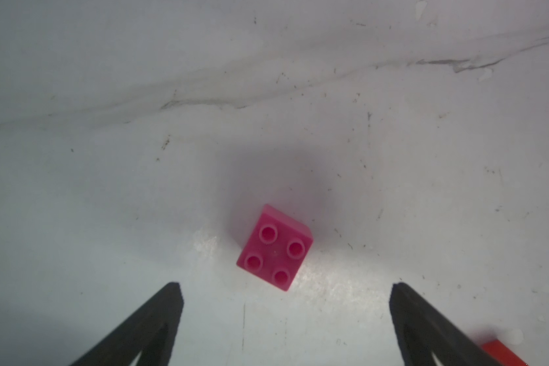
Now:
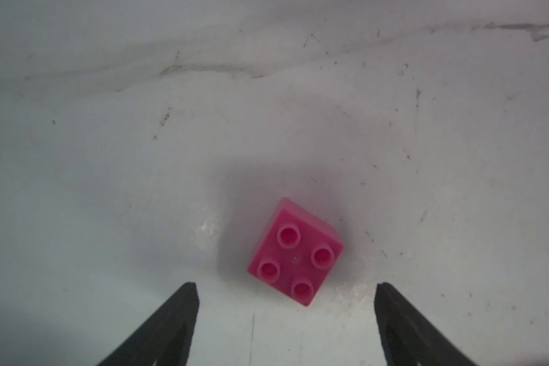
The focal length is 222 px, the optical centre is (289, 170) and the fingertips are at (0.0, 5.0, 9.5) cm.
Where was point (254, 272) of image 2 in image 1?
[242, 264]
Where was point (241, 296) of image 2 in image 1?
[233, 289]
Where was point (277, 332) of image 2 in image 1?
[265, 318]
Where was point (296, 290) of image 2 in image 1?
[276, 277]
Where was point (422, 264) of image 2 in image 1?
[382, 254]
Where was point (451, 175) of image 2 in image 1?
[400, 179]
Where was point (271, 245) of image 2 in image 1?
[254, 241]
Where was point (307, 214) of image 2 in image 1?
[285, 217]
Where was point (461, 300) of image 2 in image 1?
[416, 282]
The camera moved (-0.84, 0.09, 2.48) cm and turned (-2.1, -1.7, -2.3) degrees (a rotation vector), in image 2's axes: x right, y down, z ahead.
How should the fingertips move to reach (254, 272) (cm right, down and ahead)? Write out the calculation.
Match in image 1: (242, 264)
Lens distortion: small
With the camera's turn undone = (242, 264) rotated by (2.1, 1.7, 2.3) degrees = (246, 252)
Disparity in y = 252 - 272 = -20 px
Pixels from centre = 252 - 170 = 82 px
Depth = (focal length * move down - pixels from centre * move ahead) / disparity = (222 * 0.09 - 82 * 2.48) / (-20) = (19.98 - 203.36) / (-20) = -183.38 / (-20) = 9.2 cm
Right of the camera ~ -1.5 cm
Down from the camera ~ 3.9 cm
Offset = (right, down, depth) - fingertips = (-1.5, 3.9, 9.2) - (0.0, 5.0, 9.5) = (-1.5, -1.1, -0.3) cm
Between the fingers? maybe
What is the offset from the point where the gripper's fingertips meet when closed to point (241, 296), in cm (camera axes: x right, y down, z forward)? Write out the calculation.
Match in image 1: (233, 289)
Lens distortion: small
With the camera's turn undone = (233, 289) rotated by (2.1, 1.7, 2.3) degrees = (236, 276)
Disparity in y = 276 - 296 = -20 px
Pixels from centre = 276 - 170 = 106 px
Depth = (focal length * move down - pixels from centre * move ahead) / disparity = (222 * 0.09 - 106 * 2.48) / (-20) = (19.98 - 262.88) / (-20) = -242.9 / (-20) = 12.1 cm
Right of the camera ~ -2.7 cm
Down from the camera ~ 6.4 cm
Offset = (right, down, depth) - fingertips = (-2.7, 6.4, 12.1) - (0.0, 5.0, 9.5) = (-2.7, 1.4, 2.6) cm
Between the fingers? no
